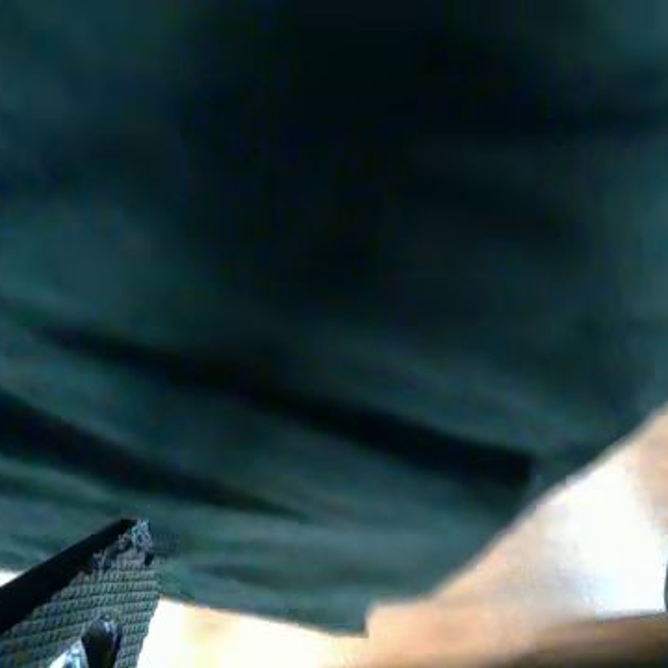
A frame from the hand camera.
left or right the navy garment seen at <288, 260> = Left
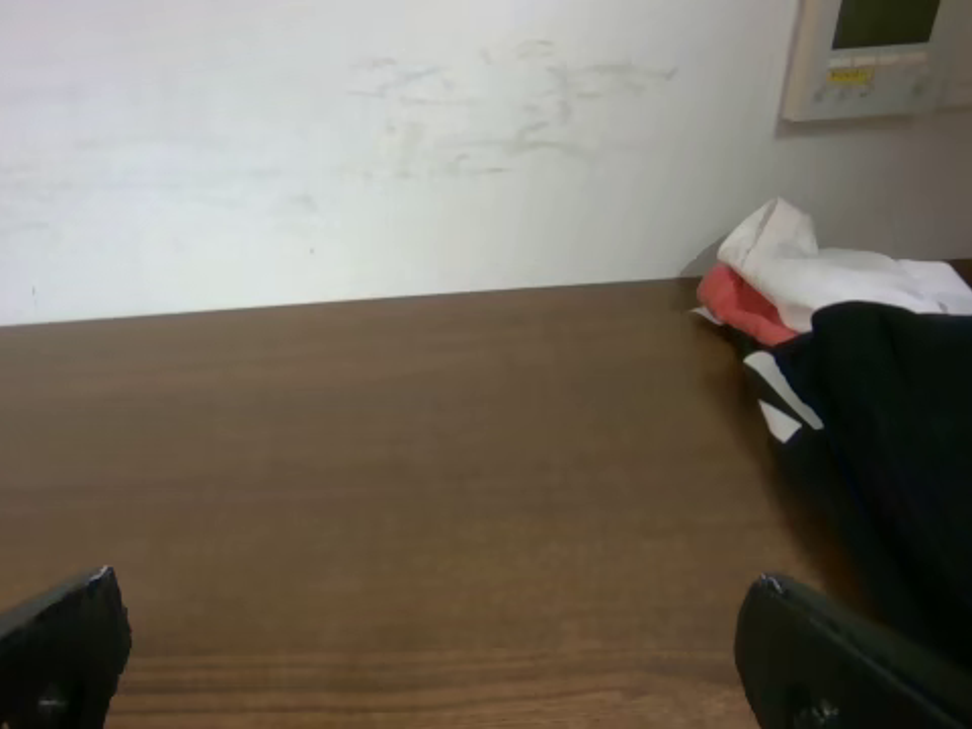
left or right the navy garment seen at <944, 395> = Right
